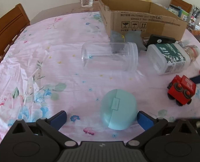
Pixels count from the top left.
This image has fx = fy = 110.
1. Range to the open cardboard box located at (141, 19)?
213 mm
2. Depth to the white green-labelled bottle located at (168, 56), please.
164 mm
3. Work out how far the teal oval case located at (118, 108) is from the camera's viewpoint.
126 mm
